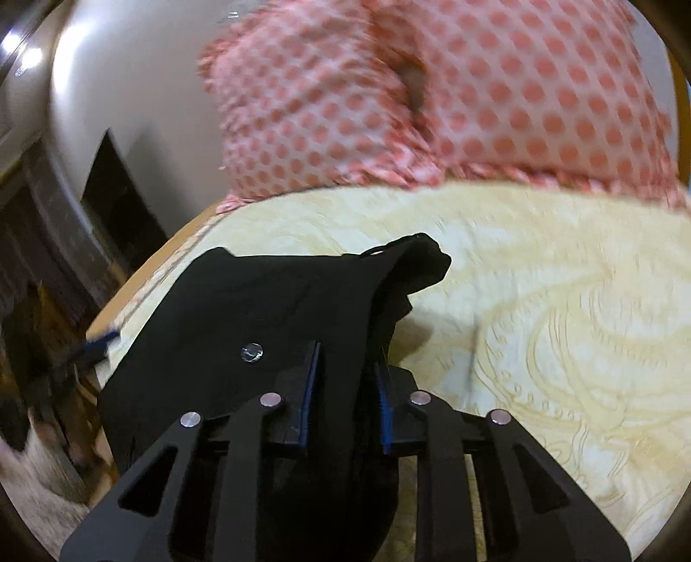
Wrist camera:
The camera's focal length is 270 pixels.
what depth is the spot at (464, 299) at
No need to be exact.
That's 18 cm.
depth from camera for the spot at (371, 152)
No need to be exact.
I'd estimate 38 cm.
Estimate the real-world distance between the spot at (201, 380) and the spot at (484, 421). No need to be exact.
It comes to 20 cm.
